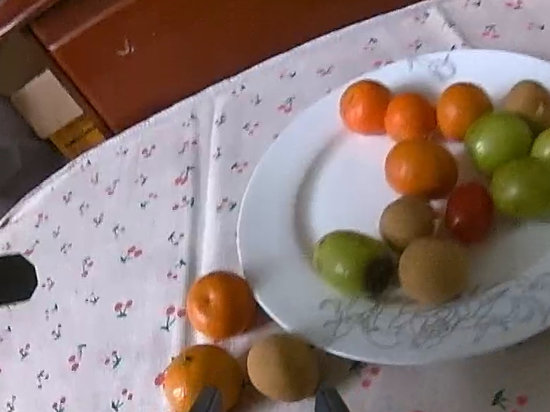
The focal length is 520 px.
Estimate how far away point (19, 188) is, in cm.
59.9
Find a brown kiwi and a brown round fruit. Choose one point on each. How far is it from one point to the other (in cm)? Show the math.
Brown kiwi: at (528, 99), depth ~ 21.2 cm
Brown round fruit: at (279, 364), depth ~ 20.2 cm
Difference across the image ~ 16.7 cm
Depth difference = 21.2 - 20.2 = 1.0 cm
Straight-line distance = sqrt(difference across the image**2 + depth difference**2) = sqrt(16.7**2 + 1.0**2) = 16.7 cm
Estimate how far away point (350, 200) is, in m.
0.260
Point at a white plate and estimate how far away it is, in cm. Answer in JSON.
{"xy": [319, 181], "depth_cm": 27.9}
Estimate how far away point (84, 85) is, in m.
0.405
